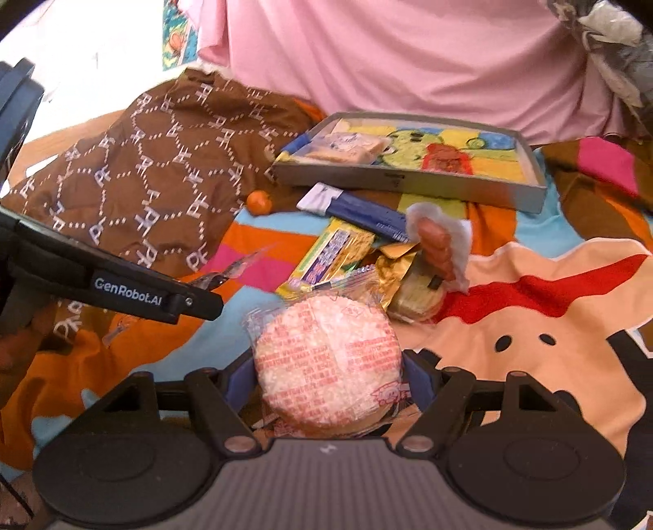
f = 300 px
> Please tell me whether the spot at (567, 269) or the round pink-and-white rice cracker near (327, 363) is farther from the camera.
I think the spot at (567, 269).
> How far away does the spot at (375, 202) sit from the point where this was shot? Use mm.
Depth: 329 millimetres.
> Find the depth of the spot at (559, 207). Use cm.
I'd estimate 29 centimetres.
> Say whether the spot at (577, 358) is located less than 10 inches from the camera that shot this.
Yes.
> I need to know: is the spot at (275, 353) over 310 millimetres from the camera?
No.
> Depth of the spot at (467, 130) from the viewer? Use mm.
Around 460 millimetres.
